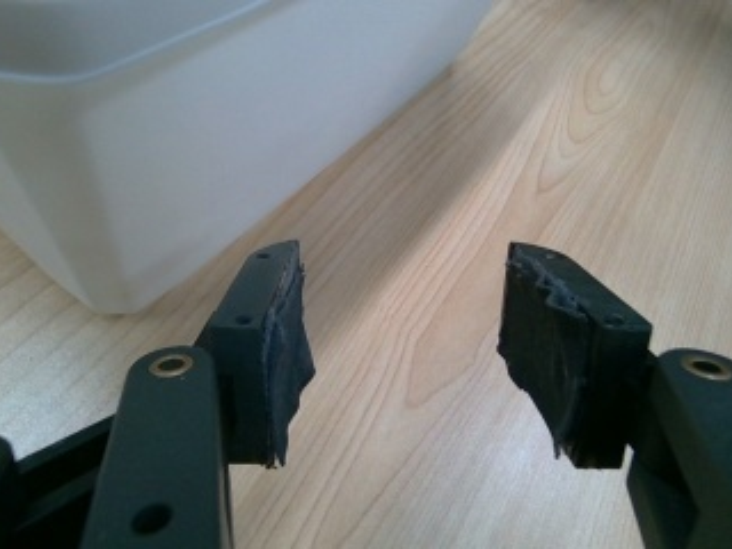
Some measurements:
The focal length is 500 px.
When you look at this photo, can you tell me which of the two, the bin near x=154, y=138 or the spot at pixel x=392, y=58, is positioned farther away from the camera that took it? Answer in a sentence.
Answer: Of the bin near x=154, y=138 and the spot at pixel x=392, y=58, the more remote from the camera is the spot at pixel x=392, y=58.
